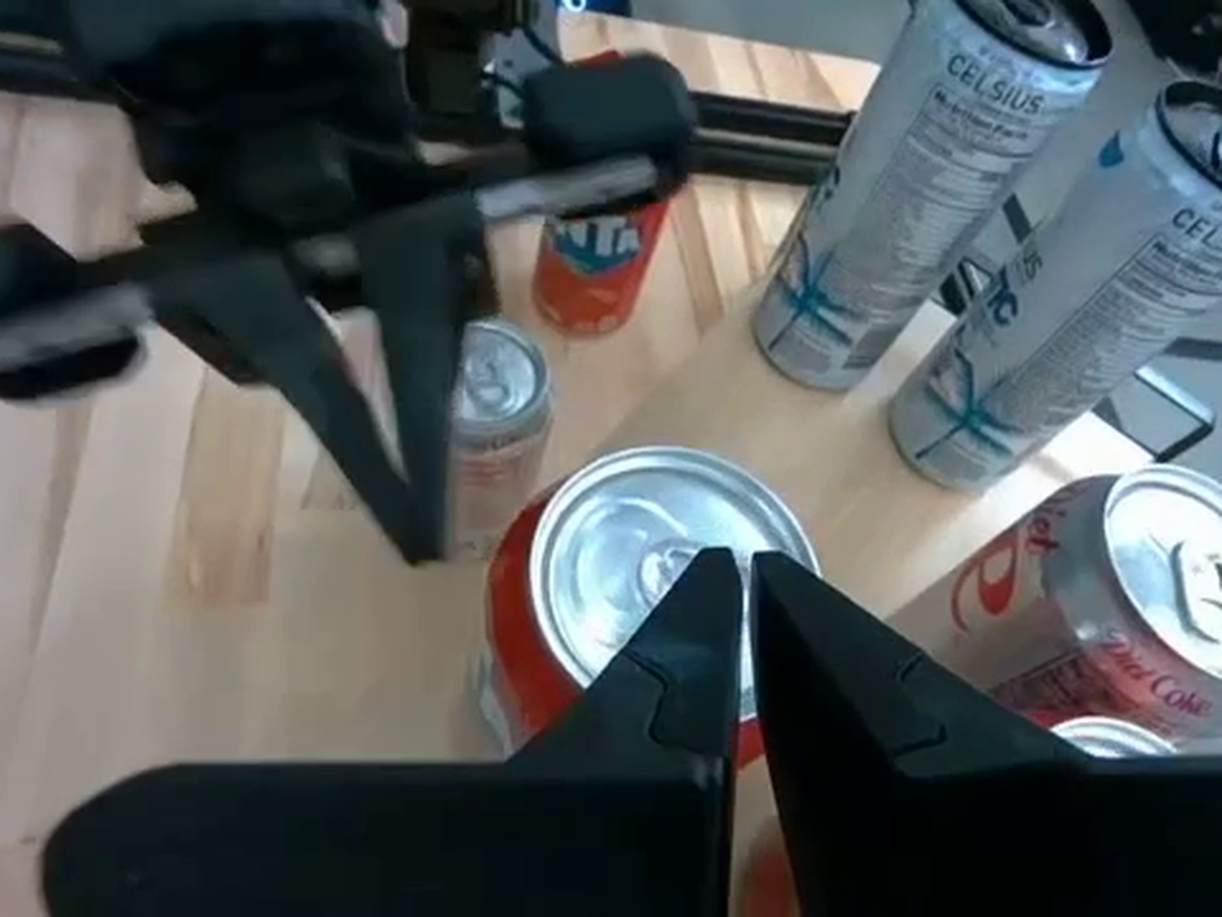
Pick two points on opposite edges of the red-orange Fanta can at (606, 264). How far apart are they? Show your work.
True span ≈ 6.0 cm
Edge pixels: (541, 250), (646, 273)
Apparent span = √((646 - 541)² + (273 - 250)²) = 107 px
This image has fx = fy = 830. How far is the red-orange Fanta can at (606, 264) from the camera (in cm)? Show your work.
Depth = focal length · true span / apparent span = 830 · 6.0 / 107 = 46.5 cm
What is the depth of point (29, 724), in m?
0.330
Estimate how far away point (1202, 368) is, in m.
2.018
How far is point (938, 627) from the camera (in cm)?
22.7
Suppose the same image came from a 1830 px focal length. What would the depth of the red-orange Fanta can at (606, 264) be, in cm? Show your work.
Depth = focal length · true span / apparent span = 1830 · 6.0 / 107 = 102.6 cm
